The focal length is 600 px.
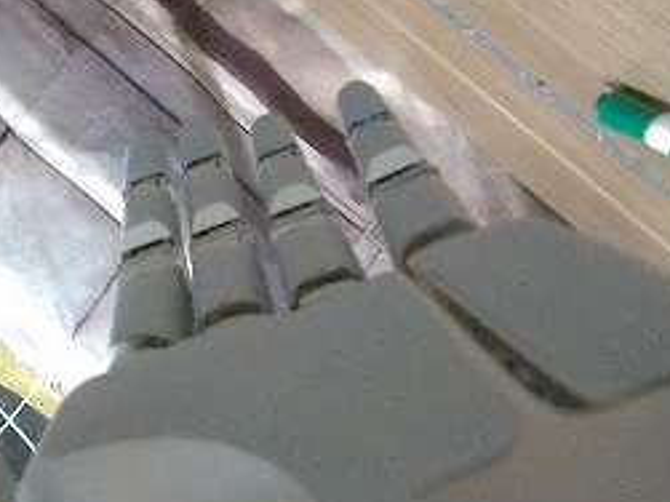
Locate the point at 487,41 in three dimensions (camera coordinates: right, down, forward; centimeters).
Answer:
(9.0, -12.2, 39.9)

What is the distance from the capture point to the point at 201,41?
628mm

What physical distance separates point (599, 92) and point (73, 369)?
22.47 inches

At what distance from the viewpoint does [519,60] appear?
15.23 inches

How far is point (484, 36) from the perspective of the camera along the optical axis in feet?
1.296

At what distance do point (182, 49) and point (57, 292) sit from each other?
28.9 cm

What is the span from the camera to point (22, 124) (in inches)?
22.73

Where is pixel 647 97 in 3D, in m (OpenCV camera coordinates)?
(0.141, -0.069, 0.325)

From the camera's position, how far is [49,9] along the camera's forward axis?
1.895 ft

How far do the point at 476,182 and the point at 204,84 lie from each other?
0.304 m

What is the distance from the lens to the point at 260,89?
2.129 ft

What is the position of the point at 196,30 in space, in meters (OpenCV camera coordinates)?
(-0.152, -0.222, 0.624)

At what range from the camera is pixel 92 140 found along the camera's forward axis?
23.34 inches

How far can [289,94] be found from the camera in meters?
0.655

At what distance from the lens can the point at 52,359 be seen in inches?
25.82
